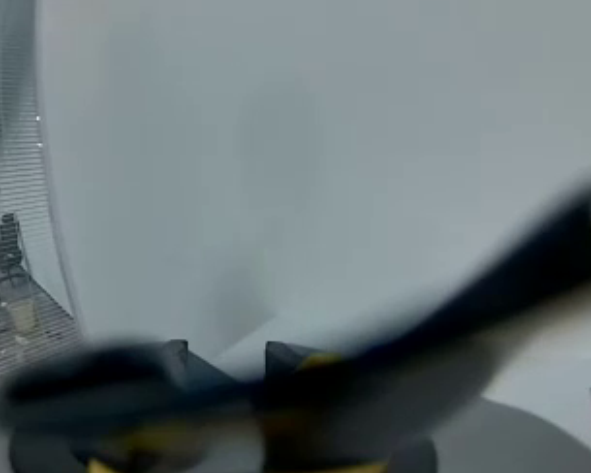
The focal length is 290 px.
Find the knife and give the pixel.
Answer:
[446,346]

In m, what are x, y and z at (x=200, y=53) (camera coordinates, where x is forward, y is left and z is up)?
(0.640, 0.231, 0.476)

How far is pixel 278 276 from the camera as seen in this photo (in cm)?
71.3

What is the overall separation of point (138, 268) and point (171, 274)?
20.2cm

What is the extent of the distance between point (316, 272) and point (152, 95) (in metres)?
0.700

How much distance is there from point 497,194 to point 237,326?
69.8 centimetres

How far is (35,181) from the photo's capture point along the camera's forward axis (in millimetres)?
786

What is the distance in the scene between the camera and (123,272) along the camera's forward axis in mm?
1063

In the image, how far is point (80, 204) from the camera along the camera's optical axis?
3.016ft

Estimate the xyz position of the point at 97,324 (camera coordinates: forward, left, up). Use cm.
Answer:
(101.0, 79.4, -38.6)

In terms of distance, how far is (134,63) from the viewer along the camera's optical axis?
75.0 cm

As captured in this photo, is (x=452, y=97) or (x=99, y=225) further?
(x=99, y=225)

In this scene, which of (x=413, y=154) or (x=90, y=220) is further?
(x=90, y=220)

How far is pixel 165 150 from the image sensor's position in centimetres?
78.0

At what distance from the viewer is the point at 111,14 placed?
74.1cm

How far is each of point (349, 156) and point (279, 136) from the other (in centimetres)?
16.2

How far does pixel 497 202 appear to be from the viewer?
43.4 centimetres

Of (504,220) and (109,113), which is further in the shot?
(109,113)
